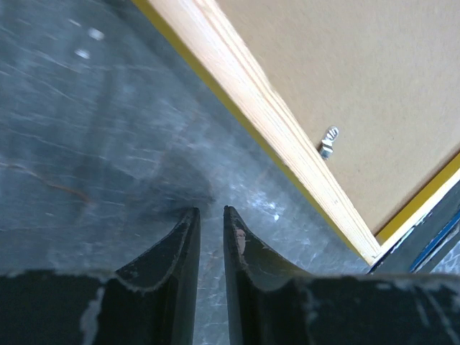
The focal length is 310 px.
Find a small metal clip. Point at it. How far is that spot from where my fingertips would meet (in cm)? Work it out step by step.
Where the fingertips would meet: pixel (209, 212), depth ≈ 14.9 cm
Small metal clip: pixel (326, 149), depth ≈ 15.7 cm
Forward = object depth − fingertip depth = 15.7 − 14.9 = 0.8 cm
Right of the fingertips ≈ 5.9 cm
Down from the fingertips ≈ -3.1 cm
Total distance = √(forward² + right² + down²) = √(0.8² + 5.9² + (-3.1)²) = 6.7 cm
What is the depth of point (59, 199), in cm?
11.6
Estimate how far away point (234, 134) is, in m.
0.138
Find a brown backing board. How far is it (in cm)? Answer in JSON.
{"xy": [392, 70], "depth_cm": 15.1}
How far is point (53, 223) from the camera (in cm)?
12.0
